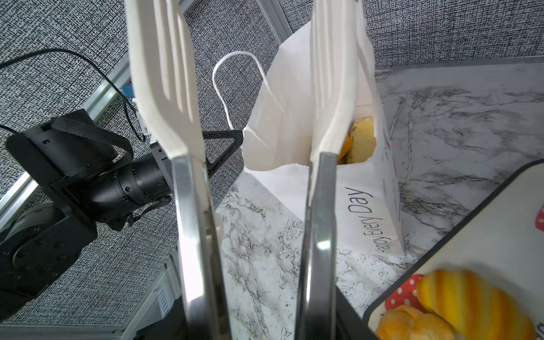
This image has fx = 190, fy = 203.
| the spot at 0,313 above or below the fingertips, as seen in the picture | below |
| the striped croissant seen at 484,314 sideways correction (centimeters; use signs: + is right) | +23.2 |
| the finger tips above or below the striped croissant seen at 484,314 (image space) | above |
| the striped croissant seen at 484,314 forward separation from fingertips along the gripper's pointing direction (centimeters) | 4.7 |
